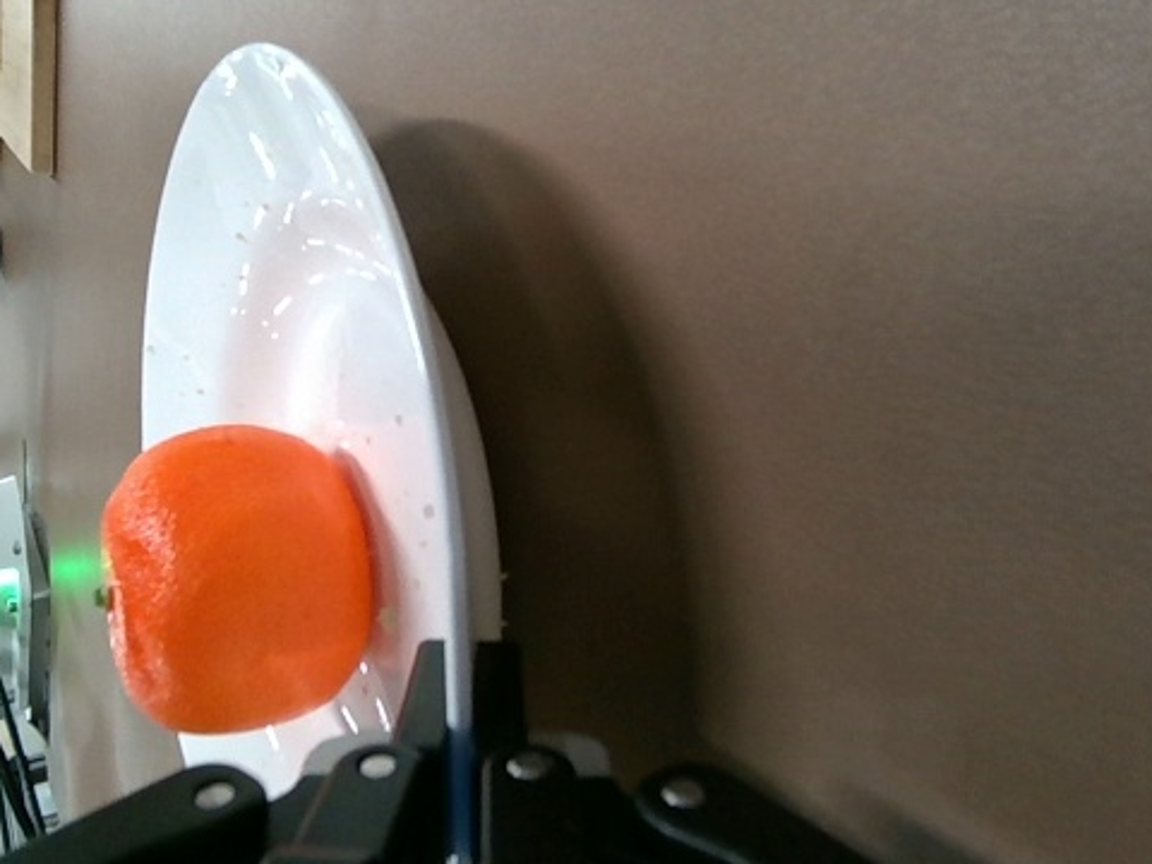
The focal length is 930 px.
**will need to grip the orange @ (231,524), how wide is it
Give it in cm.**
5.6

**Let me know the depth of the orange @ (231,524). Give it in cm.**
20.1

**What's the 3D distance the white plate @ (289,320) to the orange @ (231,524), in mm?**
77

